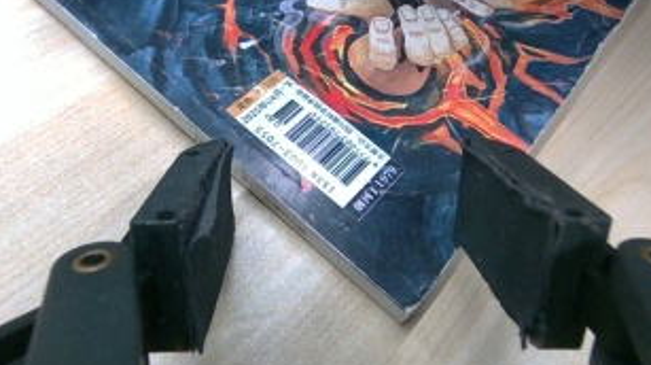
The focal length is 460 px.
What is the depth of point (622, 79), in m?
0.153
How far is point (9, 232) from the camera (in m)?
0.104
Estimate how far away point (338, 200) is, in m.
0.109
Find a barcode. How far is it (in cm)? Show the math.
Position in the image: (317, 141)
Edge pixels: (252, 92), (368, 185)
Span in the image = √((368 − 252)² + (185 − 92)²) = 149 px
Actual span ≈ 3.9 cm
Distance from the camera = focal length × actual span ÷ span in the image = 460 × 3.9 ÷ 149 = 12.0 cm
